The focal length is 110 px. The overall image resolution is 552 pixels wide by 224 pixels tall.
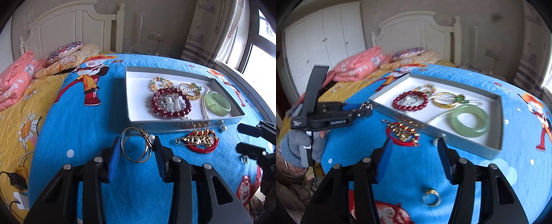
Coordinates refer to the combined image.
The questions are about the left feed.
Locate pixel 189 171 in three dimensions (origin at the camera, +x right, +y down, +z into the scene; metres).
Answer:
(0.037, 0.042, 0.062)

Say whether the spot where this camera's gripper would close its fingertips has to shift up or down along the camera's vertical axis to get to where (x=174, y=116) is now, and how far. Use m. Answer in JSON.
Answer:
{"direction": "up", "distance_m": 0.029}

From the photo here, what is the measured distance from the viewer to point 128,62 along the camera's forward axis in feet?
1.11

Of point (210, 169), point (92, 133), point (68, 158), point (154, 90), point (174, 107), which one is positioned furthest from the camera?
point (154, 90)

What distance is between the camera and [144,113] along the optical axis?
17.6 cm

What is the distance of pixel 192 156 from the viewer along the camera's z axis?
12.9cm

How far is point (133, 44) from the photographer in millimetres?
948

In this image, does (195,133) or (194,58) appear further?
(194,58)

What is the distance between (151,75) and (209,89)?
0.595 feet

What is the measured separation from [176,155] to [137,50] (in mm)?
1058

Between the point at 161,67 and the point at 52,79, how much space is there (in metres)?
0.73

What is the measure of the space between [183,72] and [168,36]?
0.98 metres

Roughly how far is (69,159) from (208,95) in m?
0.30

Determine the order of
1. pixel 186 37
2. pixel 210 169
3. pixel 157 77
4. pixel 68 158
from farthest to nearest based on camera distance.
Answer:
pixel 186 37
pixel 157 77
pixel 68 158
pixel 210 169

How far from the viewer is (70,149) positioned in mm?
119

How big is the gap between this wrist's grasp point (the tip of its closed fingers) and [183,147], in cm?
7.0

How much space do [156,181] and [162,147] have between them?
0.05m

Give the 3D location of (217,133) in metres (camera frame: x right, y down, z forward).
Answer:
(0.155, 0.039, 0.160)

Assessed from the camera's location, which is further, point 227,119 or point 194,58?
point 194,58

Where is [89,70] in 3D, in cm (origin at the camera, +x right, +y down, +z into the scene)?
(-14.6, -13.1, 27.9)

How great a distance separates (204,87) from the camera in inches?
10.65

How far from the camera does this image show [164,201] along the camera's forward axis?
0.286 feet

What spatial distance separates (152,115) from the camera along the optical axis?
17.4cm

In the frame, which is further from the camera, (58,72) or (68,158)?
(58,72)

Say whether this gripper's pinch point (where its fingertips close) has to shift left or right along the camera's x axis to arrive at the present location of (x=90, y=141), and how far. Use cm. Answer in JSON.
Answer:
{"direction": "left", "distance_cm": 6.4}

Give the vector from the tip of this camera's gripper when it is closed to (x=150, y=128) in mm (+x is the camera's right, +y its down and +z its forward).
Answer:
(16, -16, 4)

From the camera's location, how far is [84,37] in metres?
0.79
